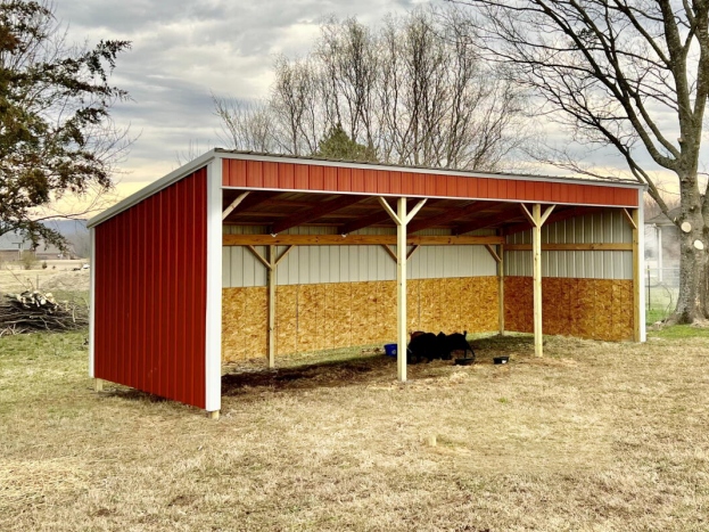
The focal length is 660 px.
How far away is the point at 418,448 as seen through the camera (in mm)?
6149

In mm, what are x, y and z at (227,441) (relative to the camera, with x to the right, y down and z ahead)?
(-1238, 1703, 6485)

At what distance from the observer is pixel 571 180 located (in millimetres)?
11678

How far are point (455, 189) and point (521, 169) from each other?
19.1 m

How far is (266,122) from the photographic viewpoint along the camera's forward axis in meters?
29.3

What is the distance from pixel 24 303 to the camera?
1719 centimetres

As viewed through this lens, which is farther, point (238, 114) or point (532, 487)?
point (238, 114)

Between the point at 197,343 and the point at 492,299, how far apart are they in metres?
9.11

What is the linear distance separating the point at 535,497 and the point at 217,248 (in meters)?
4.27

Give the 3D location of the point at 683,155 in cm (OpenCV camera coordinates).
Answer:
(818, -275, 1636)

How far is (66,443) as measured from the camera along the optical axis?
21.9 ft

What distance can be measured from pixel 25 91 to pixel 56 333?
703 centimetres

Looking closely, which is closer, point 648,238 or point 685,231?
point 685,231

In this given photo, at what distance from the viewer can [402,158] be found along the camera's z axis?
88.6ft

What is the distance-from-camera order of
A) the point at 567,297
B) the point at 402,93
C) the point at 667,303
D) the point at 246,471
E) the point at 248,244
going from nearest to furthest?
the point at 246,471 → the point at 248,244 → the point at 567,297 → the point at 667,303 → the point at 402,93

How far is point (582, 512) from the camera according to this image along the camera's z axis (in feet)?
14.9

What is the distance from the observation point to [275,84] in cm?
2928

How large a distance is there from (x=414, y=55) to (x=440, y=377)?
20.4m

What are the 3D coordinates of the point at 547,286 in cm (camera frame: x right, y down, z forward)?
(426, 45, 1455)

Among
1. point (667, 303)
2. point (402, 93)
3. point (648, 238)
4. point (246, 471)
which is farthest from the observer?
point (648, 238)

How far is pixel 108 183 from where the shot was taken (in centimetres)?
1801

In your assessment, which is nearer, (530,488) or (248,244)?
(530,488)

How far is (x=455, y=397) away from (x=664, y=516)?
4125 millimetres
